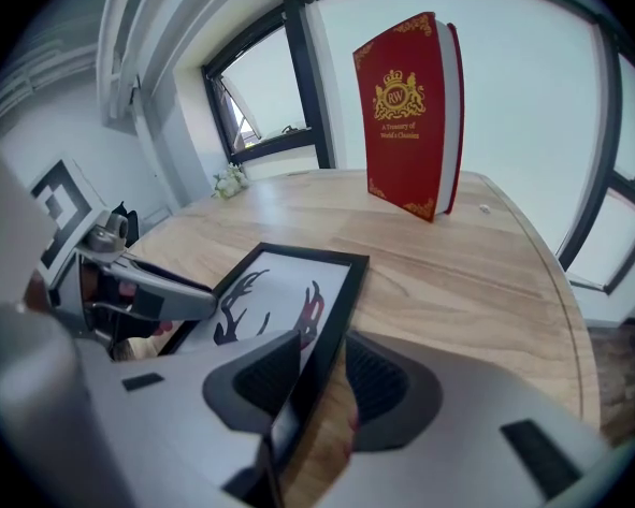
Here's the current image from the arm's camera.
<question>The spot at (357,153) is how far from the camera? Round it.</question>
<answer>33 in.</answer>
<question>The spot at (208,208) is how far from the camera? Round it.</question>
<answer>21 in.</answer>
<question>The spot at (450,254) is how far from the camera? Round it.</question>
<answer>6 in.</answer>
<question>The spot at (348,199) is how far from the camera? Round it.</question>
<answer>12 in.</answer>
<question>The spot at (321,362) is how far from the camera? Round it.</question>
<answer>4 in.</answer>
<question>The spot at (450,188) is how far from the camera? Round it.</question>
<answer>7 in.</answer>
